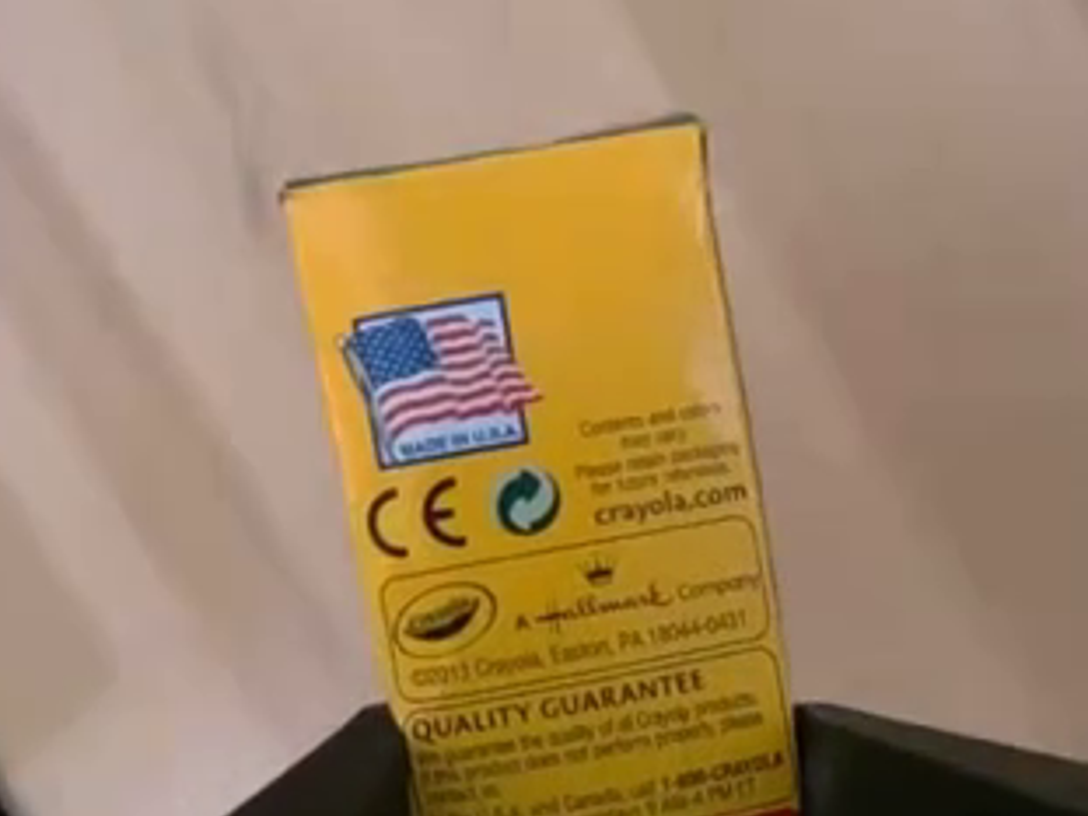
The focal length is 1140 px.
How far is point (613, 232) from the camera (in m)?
0.093
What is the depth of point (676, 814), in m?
0.095
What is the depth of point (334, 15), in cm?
16.5
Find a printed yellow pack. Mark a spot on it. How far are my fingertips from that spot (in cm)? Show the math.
Where the fingertips would meet: pixel (616, 760), depth ≈ 10.9 cm
Printed yellow pack: pixel (505, 271), depth ≈ 9.3 cm
Forward = object depth − fingertip depth = 9.3 − 10.9 = -1.6 cm
Right of the fingertips ≈ -1.1 cm
Down from the fingertips ≈ -4.3 cm
Distance = √(forward² + right² + down²) = √((-1.6)² + (-1.1)² + (-4.3)²) = 4.7 cm
